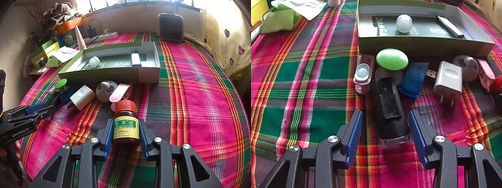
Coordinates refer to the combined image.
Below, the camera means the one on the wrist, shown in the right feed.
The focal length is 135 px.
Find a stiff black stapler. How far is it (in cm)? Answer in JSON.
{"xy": [389, 106], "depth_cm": 11.3}
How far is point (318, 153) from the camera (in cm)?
6.0
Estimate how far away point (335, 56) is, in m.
0.177
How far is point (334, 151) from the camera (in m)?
0.069
